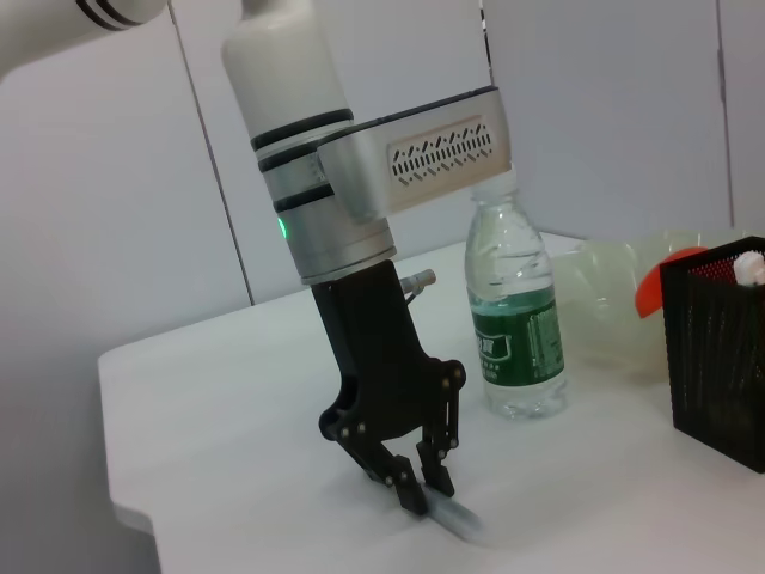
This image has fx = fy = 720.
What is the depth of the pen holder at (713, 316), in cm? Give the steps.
True span ≈ 12.1 cm
Opposite edges: (713, 249), (713, 447)
Span in pixels = 447 − 249 = 198 px
Depth = focal length × true span / span in pixels = 720 × 12.1 / 198 = 44.0 cm
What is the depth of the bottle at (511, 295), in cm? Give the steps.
True span ≈ 5.9 cm
Opposite edges: (470, 302), (554, 288)
Span in pixels = √((554 − 470)² + (302 − 288)²) = 85 px
Depth = focal length × true span / span in pixels = 720 × 5.9 / 85 = 50.0 cm
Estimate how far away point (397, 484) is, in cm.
42.7
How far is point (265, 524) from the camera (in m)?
0.46
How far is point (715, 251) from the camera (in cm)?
44.9
